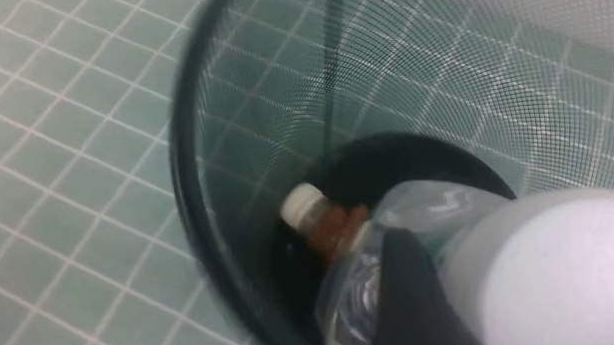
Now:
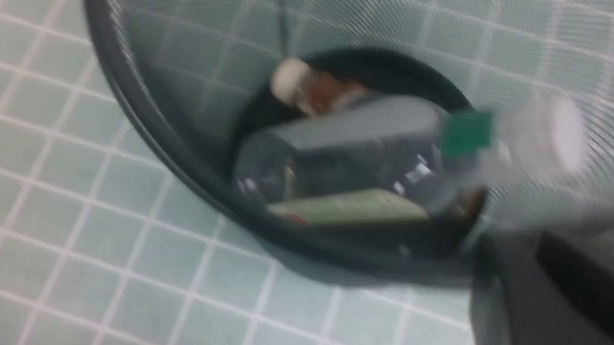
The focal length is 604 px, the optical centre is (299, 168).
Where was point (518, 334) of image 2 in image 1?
on the gripper
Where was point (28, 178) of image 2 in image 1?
[69, 259]
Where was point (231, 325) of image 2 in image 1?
out of view
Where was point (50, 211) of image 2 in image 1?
[84, 294]
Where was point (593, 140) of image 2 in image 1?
out of view
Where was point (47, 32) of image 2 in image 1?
[112, 122]
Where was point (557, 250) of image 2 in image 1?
on the gripper
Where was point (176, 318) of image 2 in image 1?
out of view
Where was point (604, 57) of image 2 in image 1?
out of view
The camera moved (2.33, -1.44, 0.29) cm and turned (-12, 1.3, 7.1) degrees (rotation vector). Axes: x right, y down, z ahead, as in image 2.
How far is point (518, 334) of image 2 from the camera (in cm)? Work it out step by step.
Match in image 1: it moves with the camera, so can't triangulate
Depth ≈ 8.3 cm
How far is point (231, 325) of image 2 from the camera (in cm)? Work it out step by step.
Match in image 1: out of view, so can't triangulate
Depth ≈ 41.5 cm
